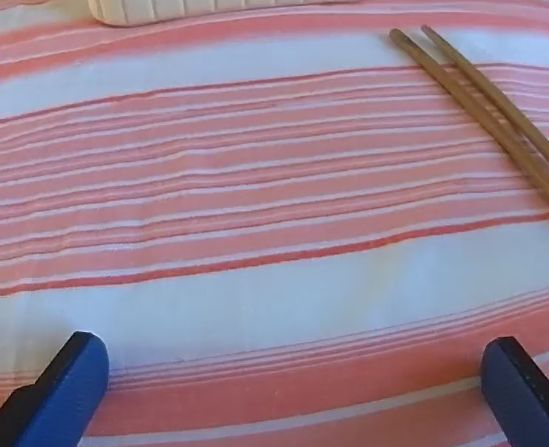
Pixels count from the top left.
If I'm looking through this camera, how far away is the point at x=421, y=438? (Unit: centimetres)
Close to 10 cm.
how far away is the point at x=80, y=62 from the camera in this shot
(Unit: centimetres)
The depth is 18 cm.
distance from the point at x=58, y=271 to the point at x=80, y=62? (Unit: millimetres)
About 107 mm.
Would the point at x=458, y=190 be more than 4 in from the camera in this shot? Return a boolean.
True
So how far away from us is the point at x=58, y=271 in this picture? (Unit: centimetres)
13 cm from the camera.
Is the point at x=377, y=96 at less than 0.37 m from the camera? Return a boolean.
True
